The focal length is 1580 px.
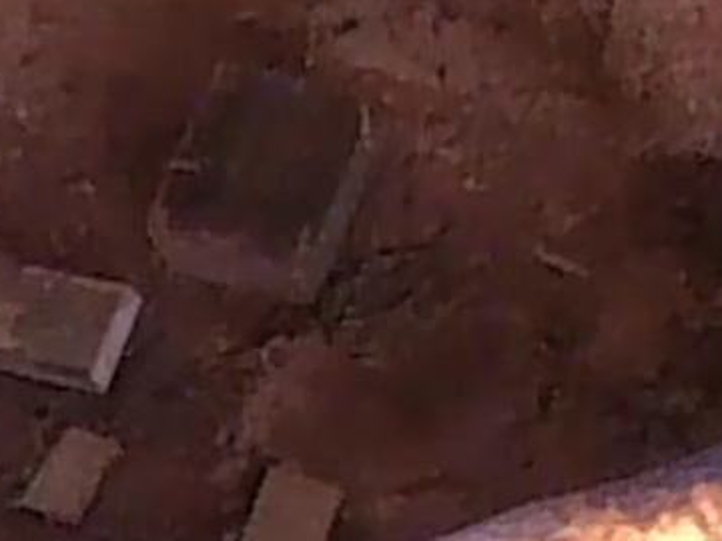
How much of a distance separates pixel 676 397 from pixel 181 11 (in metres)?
0.40

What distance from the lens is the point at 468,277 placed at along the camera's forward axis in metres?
0.86

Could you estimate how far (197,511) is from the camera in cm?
79.9

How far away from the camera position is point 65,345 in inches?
33.27

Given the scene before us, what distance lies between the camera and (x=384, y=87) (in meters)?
0.93

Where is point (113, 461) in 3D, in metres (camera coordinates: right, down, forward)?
(-0.125, 0.098, 0.824)

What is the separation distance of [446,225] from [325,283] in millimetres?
75

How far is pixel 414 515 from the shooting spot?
2.608ft

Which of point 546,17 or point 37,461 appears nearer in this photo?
point 37,461

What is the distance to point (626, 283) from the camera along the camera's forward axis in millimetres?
848

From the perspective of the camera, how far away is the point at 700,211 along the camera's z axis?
2.841 ft

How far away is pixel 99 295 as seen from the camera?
84.4 cm

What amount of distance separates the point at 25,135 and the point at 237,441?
262 mm

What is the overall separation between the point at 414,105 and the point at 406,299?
0.13 meters

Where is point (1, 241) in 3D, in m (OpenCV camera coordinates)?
(-0.200, -0.016, 0.915)

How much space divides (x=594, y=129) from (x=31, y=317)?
1.077 ft

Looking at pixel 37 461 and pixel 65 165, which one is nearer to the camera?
pixel 37 461

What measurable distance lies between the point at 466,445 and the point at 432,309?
0.269ft

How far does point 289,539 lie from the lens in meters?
0.79

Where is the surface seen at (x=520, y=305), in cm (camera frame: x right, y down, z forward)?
(8.6, 1.9, 84.7)
